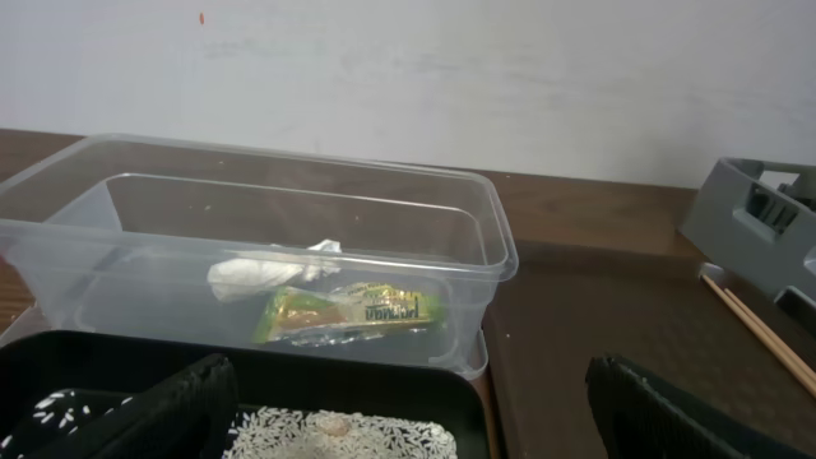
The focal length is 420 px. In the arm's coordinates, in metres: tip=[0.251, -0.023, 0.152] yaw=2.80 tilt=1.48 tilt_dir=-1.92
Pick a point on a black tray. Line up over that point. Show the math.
Black tray: pixel (58, 361)
Spot straight below the gripper: below the picture
Gap right in the picture ≈ -0.188 m
Gap up in the picture ≈ 0.099 m
Picture right, in the arm's axes = (cos(yaw), sin(yaw)) = (cos(2.80), sin(2.80)) = (-0.942, 0.335)
Picture up, in the arm's axes = (-sin(yaw), cos(yaw)) = (-0.335, -0.942)
Move = gap right * picture right + gap up * picture up = -0.188 * (-0.942, 0.335) + 0.099 * (-0.335, -0.942) = (0.144, -0.156) m
New position = tip + move = (0.251, -0.023) + (0.144, -0.156) = (0.395, -0.179) m
Length of the move = sqrt(0.144^2 + (-0.156)^2) = 0.212 m
Lined up before the move (within 0.02 m)? 0.212 >= 0.02, so no
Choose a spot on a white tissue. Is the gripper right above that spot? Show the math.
White tissue: pixel (242, 278)
Spot straight below the gripper: below the picture
Gap right in the picture ≈ -0.090 m
Gap up in the picture ≈ 0.135 m
Picture right, in the arm's axes = (cos(yaw), sin(yaw)) = (cos(2.80), sin(2.80)) = (-0.942, 0.335)
Picture up, in the arm's axes = (-sin(yaw), cos(yaw)) = (-0.335, -0.942)
Move = gap right * picture right + gap up * picture up = -0.090 * (-0.942, 0.335) + 0.135 * (-0.335, -0.942) = (0.040, -0.157) m
New position = tip + move = (0.251, -0.023) + (0.040, -0.157) = (0.291, -0.180) m
Length of the move = sqrt(0.040^2 + (-0.157)^2) = 0.162 m
Lined up (within 0.02 m)? 0.162 >= 0.02, so no
